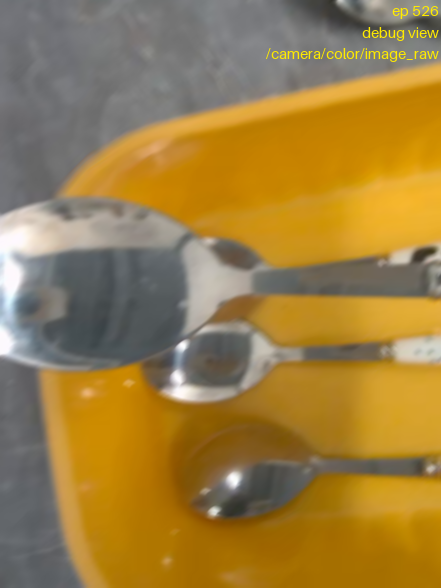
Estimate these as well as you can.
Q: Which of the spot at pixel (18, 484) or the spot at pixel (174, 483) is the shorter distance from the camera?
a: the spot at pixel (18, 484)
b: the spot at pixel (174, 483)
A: b
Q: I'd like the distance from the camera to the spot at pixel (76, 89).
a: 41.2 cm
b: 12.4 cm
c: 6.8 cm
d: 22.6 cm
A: d
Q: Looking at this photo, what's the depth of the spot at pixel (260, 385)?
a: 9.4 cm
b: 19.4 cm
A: b
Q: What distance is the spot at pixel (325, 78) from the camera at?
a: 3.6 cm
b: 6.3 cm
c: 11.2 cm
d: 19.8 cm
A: d
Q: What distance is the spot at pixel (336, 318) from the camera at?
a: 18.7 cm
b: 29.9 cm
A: a
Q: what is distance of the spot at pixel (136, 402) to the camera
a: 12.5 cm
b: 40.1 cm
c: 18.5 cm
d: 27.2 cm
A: c
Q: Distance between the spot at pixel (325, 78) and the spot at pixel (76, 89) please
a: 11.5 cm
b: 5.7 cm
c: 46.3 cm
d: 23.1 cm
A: a
